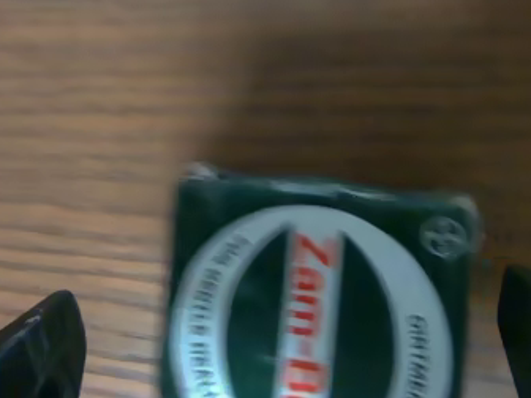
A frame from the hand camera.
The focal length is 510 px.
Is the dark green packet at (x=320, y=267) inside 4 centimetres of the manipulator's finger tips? yes
